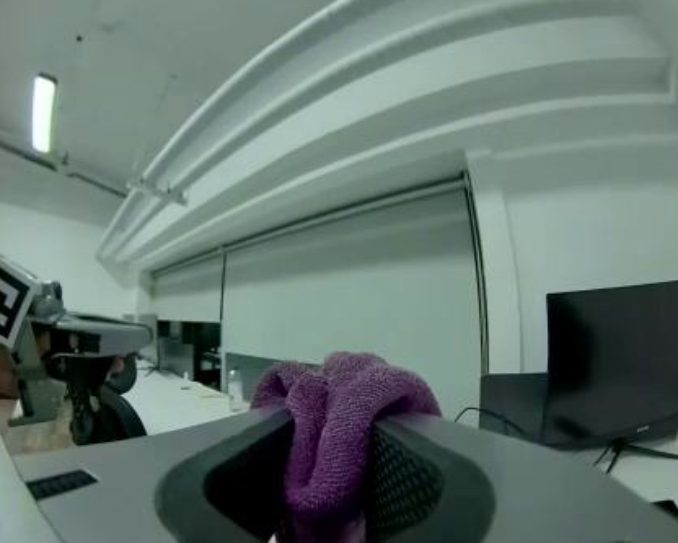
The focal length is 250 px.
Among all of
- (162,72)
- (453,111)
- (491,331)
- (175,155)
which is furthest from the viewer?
(162,72)

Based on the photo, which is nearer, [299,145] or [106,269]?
[299,145]

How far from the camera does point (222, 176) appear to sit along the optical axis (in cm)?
153.8

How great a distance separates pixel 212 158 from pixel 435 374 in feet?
4.978

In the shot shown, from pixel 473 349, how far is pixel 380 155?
90.1 centimetres

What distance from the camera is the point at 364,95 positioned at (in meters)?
1.003

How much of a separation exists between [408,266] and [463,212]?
1.125 feet

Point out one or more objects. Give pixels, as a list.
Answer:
- monitor [628, 361]
- cloth [333, 447]

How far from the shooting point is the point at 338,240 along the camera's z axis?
133.2 cm

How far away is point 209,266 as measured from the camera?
2.027 meters

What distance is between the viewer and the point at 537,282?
0.670 metres

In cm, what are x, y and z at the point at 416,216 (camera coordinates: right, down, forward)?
(36.5, -26.1, 111.8)

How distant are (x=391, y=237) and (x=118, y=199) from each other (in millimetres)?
4485

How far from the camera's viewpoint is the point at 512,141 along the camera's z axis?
758mm

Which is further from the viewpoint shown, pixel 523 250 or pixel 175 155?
pixel 175 155

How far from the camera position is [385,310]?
3.683 ft

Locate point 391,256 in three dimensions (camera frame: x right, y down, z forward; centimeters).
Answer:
(25.2, -7.0, 115.2)

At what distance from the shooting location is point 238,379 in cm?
104.4
